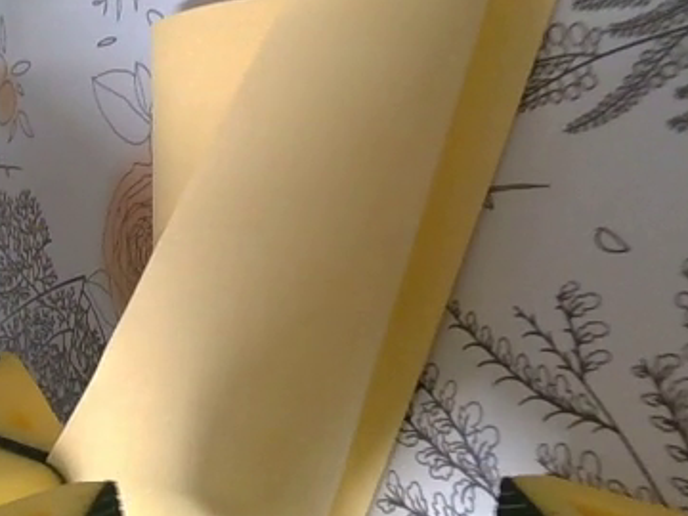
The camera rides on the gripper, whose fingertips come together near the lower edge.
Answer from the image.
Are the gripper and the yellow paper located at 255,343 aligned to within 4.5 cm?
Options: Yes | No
Yes
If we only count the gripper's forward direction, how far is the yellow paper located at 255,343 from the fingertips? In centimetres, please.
1.1 cm
